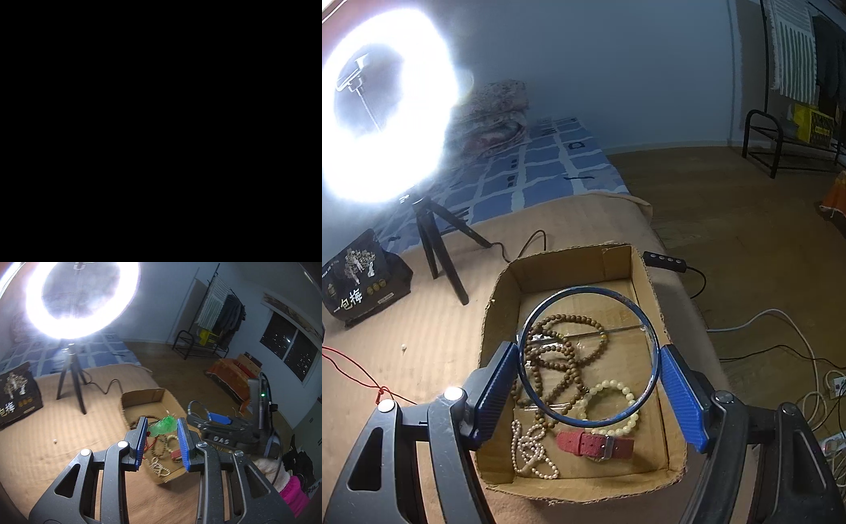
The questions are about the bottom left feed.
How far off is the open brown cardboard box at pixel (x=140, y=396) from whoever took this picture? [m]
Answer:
0.387 m
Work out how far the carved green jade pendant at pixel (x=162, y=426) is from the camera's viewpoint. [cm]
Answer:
11.6 cm
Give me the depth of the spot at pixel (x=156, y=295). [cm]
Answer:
136.9 cm
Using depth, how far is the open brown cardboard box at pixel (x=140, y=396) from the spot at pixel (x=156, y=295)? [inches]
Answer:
65.0 in
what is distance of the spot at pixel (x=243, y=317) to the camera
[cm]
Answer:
190.6 cm
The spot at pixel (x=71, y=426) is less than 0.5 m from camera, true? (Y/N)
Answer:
Y
